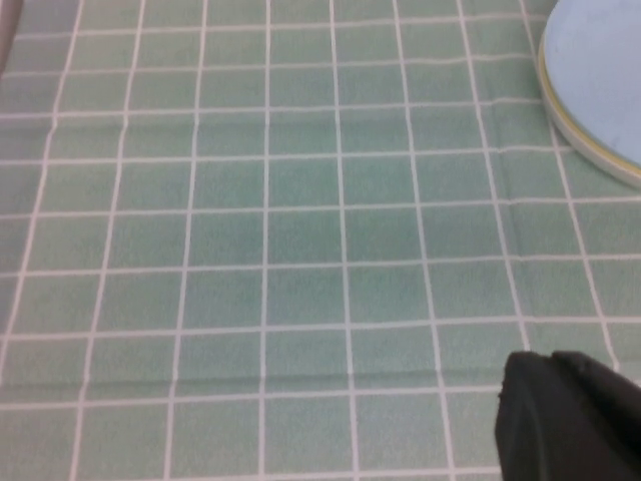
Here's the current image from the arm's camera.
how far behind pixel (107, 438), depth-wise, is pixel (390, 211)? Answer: 2.0 inches
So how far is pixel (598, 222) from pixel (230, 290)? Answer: 8.9 inches
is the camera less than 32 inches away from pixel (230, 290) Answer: yes
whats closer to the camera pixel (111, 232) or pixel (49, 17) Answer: pixel (111, 232)
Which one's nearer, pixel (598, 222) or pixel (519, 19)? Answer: pixel (598, 222)
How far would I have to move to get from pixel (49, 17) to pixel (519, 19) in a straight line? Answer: 14.4 inches
